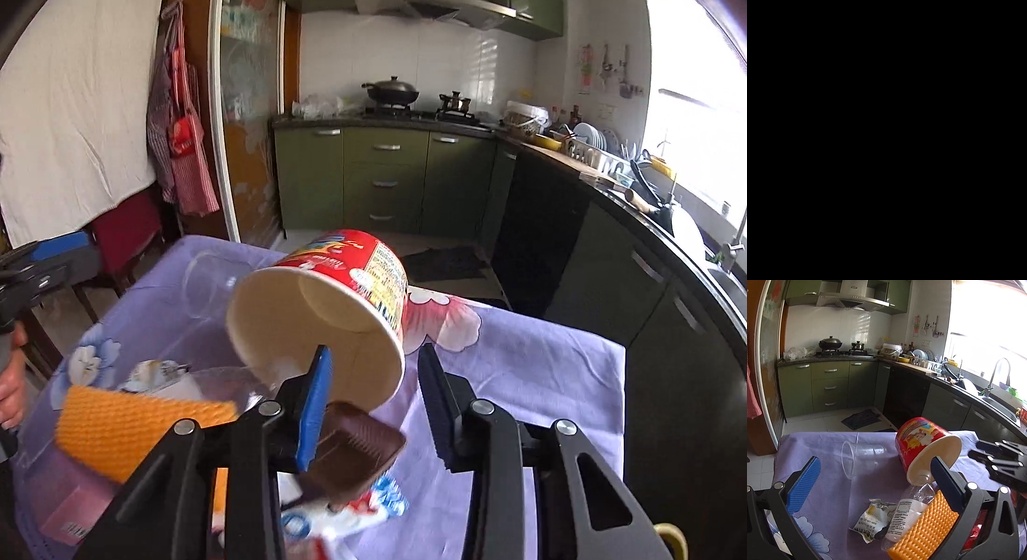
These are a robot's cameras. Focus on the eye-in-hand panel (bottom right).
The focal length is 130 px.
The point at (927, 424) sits 26 centimetres from the camera.
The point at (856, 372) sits 157 centimetres from the camera.
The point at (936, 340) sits 145 centimetres from the camera.
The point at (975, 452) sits 19 centimetres from the camera.
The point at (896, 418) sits 156 centimetres from the camera.
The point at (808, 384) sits 131 centimetres from the camera.
